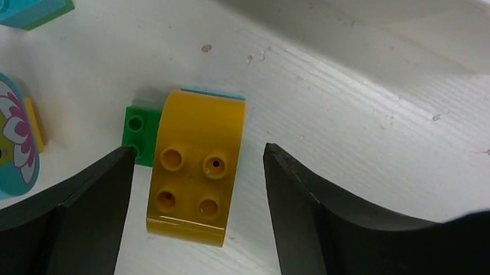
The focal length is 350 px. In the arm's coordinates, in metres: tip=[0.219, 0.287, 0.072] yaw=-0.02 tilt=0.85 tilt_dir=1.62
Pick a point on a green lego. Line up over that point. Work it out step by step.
Green lego: pixel (141, 119)
Spot straight below the gripper: (198, 152)
Error right in the image ≈ -0.033 m
Error up in the image ≈ 0.013 m
Image right, in the arm's axes = (cos(yaw), sin(yaw)) = (cos(-0.02), sin(-0.02)) = (1.000, -0.020)
Image up, in the arm's axes = (-sin(yaw), cos(yaw)) = (0.020, 1.000)
Move = error right × image right + error up × image up = -0.033 × (1.000, -0.020) + 0.013 × (0.020, 1.000) = (-0.033, 0.014) m
New position = tip + move = (0.219, 0.287) + (-0.033, 0.014) = (0.186, 0.301) m
Length of the move = √((-0.033)² + 0.014²) = 0.036 m
Already lined up (within 0.02 m)? 0.036 ≥ 0.02, so no
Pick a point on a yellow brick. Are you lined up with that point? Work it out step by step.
Yellow brick: pixel (201, 126)
Spot straight below the gripper: (198, 152)
Error right in the image ≈ 0.003 m
Error up in the image ≈ 0.012 m
Image right, in the arm's axes = (cos(yaw), sin(yaw)) = (cos(-0.02), sin(-0.02)) = (1.000, -0.020)
Image up, in the arm's axes = (-sin(yaw), cos(yaw)) = (0.020, 1.000)
Move = error right × image right + error up × image up = 0.003 × (1.000, -0.020) + 0.012 × (0.020, 1.000) = (0.003, 0.012) m
New position = tip + move = (0.219, 0.287) + (0.003, 0.012) = (0.222, 0.299) m
Length of the move = √(0.003² + 0.012²) = 0.012 m
Lined up (within 0.02 m)? 0.012 < 0.02, so yes
